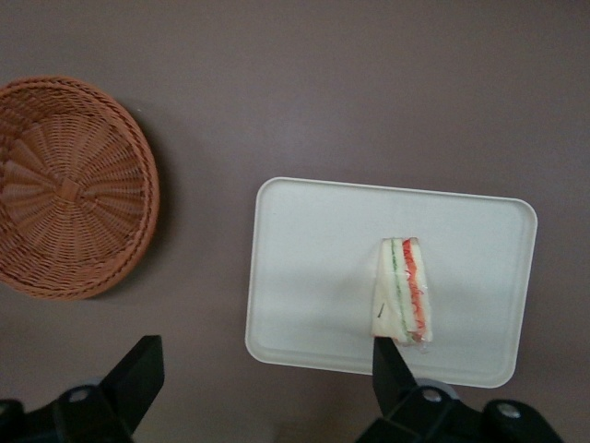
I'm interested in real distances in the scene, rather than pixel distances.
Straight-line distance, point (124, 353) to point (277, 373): 0.234 m.
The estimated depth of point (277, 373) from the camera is 0.524 m.
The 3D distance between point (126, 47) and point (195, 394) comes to 0.513 m.
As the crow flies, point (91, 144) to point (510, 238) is 0.592 m.
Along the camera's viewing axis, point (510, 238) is 0.483 m out.
